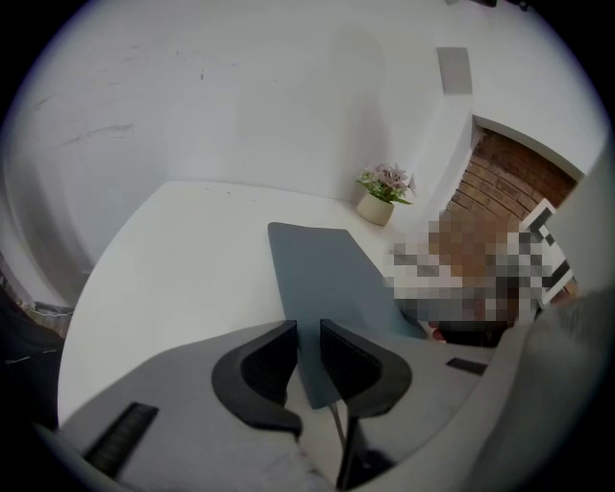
Q: camera to the point at (210, 245) distance pls
Tell me briefly.
A: 166 millimetres.
Q: Is it the case that the point at (394, 332) lies farther from the camera than the point at (355, 258)?
A: no
Q: How far is the point at (349, 257) from me, looking through this camera? Tell me briefly.
A: Around 212 millimetres.
Q: What's the camera's distance to the point at (313, 316)? Tell me briefly.
A: 130 millimetres or so.
